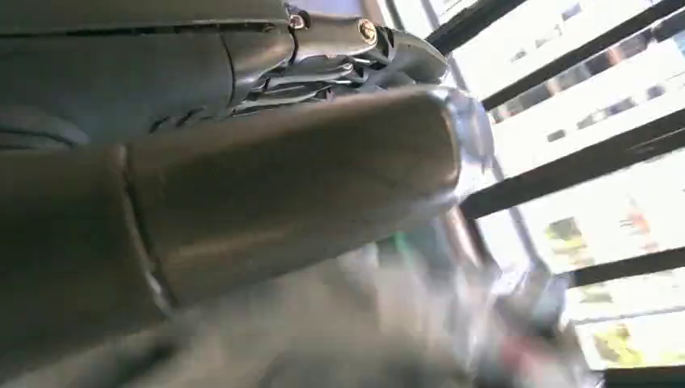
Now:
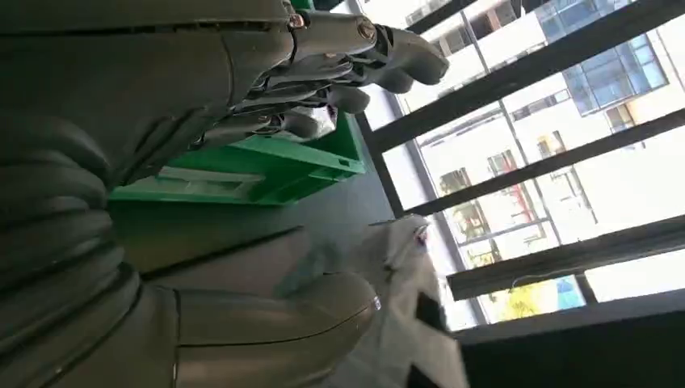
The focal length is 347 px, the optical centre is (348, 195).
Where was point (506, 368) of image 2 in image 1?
out of view
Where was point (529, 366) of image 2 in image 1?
out of view
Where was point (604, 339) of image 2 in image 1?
out of view
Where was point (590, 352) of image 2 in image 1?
out of view
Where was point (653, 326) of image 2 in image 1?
out of view
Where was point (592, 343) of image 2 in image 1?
out of view
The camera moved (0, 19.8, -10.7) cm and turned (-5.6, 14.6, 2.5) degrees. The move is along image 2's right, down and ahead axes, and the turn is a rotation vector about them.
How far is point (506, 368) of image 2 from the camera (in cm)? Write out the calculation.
Match in image 1: out of view, so can't triangulate
Estimated depth ≈ 31.1 cm
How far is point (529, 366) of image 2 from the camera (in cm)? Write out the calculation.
Match in image 1: out of view, so can't triangulate
Estimated depth ≈ 30.2 cm
